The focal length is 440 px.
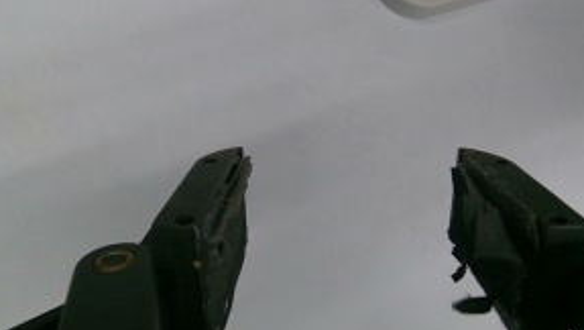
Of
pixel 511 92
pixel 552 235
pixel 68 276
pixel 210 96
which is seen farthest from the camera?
pixel 511 92

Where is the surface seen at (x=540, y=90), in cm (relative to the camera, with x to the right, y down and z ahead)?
(13.2, -4.0, 22.8)

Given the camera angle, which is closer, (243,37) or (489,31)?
(243,37)

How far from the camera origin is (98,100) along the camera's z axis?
0.189 meters

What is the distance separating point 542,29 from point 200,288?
0.242m

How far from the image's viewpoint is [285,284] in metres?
0.188

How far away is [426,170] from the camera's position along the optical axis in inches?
8.18

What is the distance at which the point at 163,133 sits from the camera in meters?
0.191

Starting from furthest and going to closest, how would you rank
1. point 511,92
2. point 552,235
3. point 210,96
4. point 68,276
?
point 511,92
point 210,96
point 68,276
point 552,235

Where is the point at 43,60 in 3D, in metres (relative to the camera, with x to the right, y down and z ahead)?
(-0.105, -0.044, 0.189)

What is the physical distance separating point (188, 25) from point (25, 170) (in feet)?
0.297

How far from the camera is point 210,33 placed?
0.201 meters

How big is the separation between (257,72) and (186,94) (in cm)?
3.3

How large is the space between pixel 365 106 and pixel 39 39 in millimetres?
145

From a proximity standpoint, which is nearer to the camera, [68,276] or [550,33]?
[68,276]

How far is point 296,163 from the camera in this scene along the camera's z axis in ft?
0.648

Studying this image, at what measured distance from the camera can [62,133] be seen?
0.606 ft

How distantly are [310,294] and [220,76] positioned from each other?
0.103m

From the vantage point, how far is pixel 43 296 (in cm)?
17.2

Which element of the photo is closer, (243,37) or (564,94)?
(243,37)

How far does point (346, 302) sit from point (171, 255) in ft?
0.432

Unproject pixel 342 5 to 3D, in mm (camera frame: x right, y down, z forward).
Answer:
(25, -79, 215)

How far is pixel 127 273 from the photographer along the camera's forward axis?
6.8 centimetres
